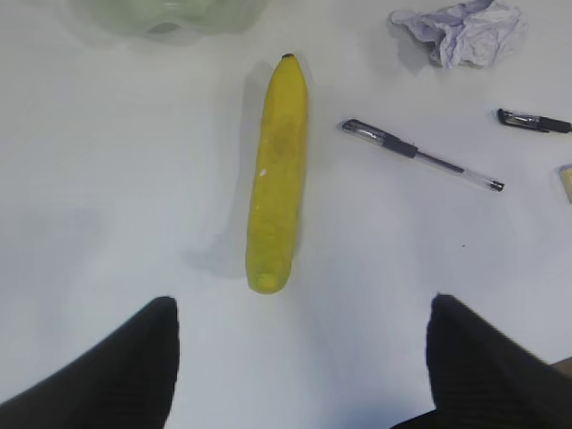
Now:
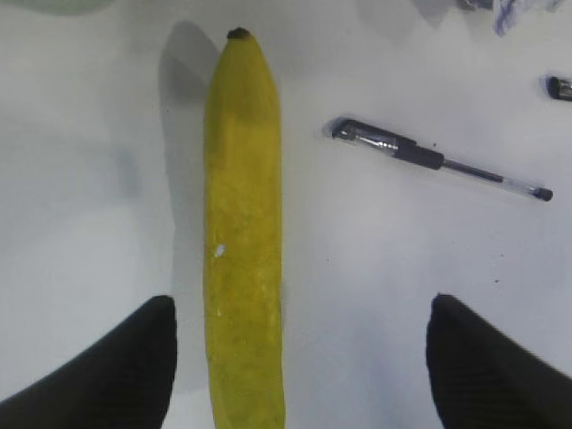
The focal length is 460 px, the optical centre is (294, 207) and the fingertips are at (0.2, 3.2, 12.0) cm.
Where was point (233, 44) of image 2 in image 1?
[284, 60]
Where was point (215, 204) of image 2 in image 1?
[263, 146]
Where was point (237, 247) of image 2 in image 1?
[273, 171]
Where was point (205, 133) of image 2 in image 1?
[263, 108]
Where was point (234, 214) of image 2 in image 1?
[274, 152]
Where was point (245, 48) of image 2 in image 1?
[290, 62]
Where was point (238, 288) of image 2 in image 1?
[271, 194]
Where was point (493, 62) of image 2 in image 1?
[455, 97]
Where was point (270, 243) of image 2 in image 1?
[295, 170]
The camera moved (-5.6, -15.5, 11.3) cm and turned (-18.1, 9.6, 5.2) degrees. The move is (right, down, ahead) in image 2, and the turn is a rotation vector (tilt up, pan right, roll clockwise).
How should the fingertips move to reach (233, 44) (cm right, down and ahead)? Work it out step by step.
Match in image 1: (284, 60)
Lens distortion: small
With the camera's turn undone = (284, 60) rotated by (18.1, -9.6, -5.2) degrees = (173, -125)
Shift in y = -125 - 44 = -169 px
Pixels from centre = -125 - 207 = -332 px
Depth = (focal length * move down - pixels from centre * move ahead) / shift = (460 * (-15.5) - (-332) * 11.3) / (-169) = (-7130 - (-3751.6)) / (-169) = -3378.4 / (-169) = 20.0 cm
Right of the camera = (x - centre x) * depth / focal length = (233 - 294) * 20.0 / 460 = -2.7 cm
Down from the camera = (y - centre y) * depth / focal length = (44 - 207) * 20.0 / 460 = -7.1 cm
From the fingertips = (right, down, depth) - fingertips = (-2.7, -7.1, 20.0) - (0.2, 3.2, 12.0) = (-2.9, -10.3, 8.0) cm
Between the fingers? no
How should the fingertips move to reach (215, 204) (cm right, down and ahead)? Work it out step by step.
Match in image 1: (263, 146)
Lens distortion: small
With the camera's turn undone = (263, 146) rotated by (18.1, -9.6, -5.2) degrees = (163, -11)
Shift in y = -11 - 204 = -215 px
Pixels from centre = -11 - 207 = -218 px
Depth = (focal length * move down - pixels from centre * move ahead) / shift = (460 * (-15.5) - (-218) * 11.3) / (-215) = (-7130 - (-2463.4)) / (-215) = -4666.6 / (-215) = 21.7 cm
Right of the camera = (x - centre x) * depth / focal length = (215 - 294) * 21.7 / 460 = -3.7 cm
Down from the camera = (y - centre y) * depth / focal length = (204 - 207) * 21.7 / 460 = -0.1 cm
From the fingertips = (right, down, depth) - fingertips = (-3.7, -0.1, 21.7) - (0.2, 3.2, 12.0) = (-3.9, -3.3, 9.7) cm
Between the fingers? no
